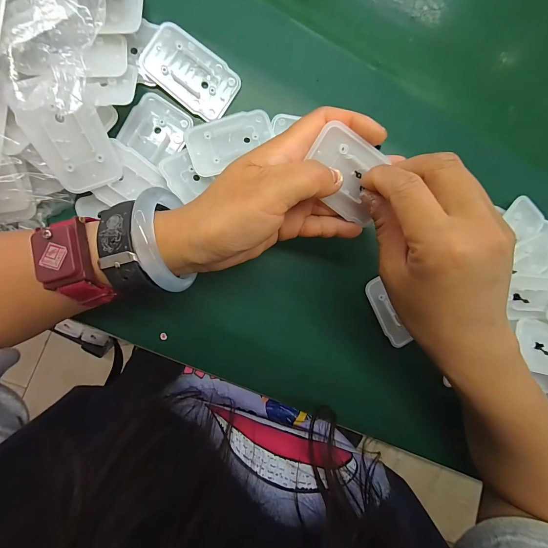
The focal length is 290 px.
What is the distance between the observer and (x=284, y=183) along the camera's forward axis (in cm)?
15.0

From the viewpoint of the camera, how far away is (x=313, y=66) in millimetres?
235

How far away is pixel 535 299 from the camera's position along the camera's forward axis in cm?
25.6

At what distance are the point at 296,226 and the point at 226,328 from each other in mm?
110

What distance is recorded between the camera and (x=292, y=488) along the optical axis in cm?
18.5

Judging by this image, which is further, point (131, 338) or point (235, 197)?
point (131, 338)

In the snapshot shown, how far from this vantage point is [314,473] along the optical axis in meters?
0.197

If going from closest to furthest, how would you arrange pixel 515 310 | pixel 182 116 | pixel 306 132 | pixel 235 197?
1. pixel 235 197
2. pixel 306 132
3. pixel 182 116
4. pixel 515 310

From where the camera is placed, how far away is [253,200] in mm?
148

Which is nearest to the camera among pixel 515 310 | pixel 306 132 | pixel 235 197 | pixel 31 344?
pixel 235 197

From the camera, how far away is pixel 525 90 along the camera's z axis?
74.6cm

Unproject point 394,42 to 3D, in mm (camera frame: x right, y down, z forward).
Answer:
(104, -200, 250)

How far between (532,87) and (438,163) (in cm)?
91.0

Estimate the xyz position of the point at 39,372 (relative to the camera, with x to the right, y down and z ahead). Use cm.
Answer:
(-75.9, 32.0, 93.9)

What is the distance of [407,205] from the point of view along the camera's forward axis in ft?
0.475

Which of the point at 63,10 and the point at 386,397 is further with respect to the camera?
the point at 386,397

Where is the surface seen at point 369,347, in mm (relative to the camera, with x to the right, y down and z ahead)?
(87, 67, 265)

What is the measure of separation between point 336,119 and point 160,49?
0.495 feet

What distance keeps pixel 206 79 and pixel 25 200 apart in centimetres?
16.0

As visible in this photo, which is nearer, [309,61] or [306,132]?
[306,132]

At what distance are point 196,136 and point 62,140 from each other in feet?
0.292

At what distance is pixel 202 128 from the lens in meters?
0.226

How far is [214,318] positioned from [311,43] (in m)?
0.236
